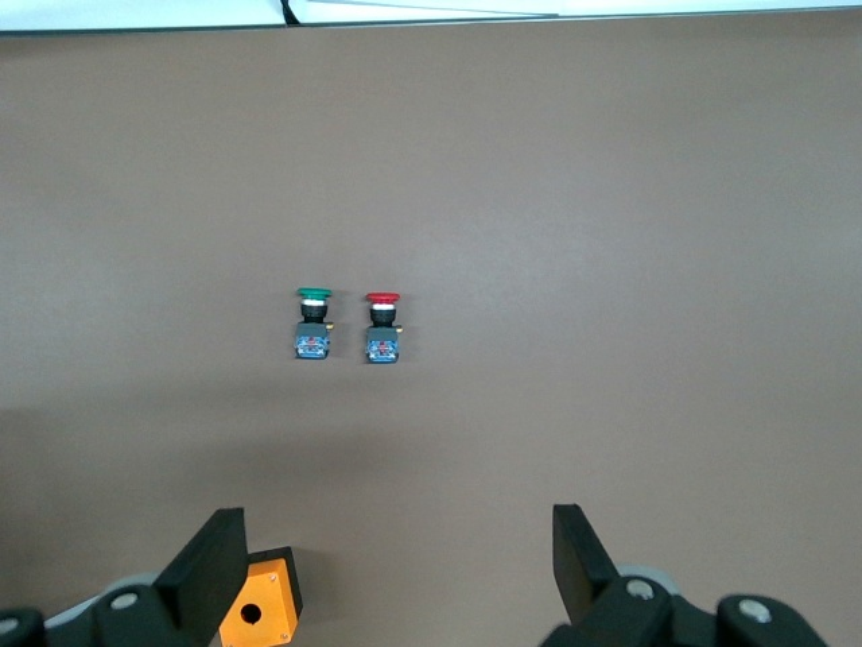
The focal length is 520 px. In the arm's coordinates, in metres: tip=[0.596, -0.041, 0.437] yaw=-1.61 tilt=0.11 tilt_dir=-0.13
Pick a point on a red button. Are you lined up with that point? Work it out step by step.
Red button: pixel (383, 324)
Spot straight below the gripper: (418, 373)
Offset right in the image ~ -0.038 m
Offset up in the image ~ 0.059 m
Image right, in the arm's axes = (cos(yaw), sin(yaw)) = (cos(-1.61), sin(-1.61)) = (-0.039, -0.999)
Image up, in the arm's axes = (-sin(yaw), cos(yaw)) = (0.999, -0.039)
Move = offset right * image right + offset up * image up = -0.038 * (-0.039, -0.999) + 0.059 * (0.999, -0.039) = (0.060, 0.036) m
New position = tip + move = (0.596, -0.041) + (0.060, 0.036) = (0.656, -0.005) m
Length of the move = sqrt(0.060**2 + 0.036**2) = 0.070 m
Lined up (within 0.02 m)? 0.070 >= 0.02, so no
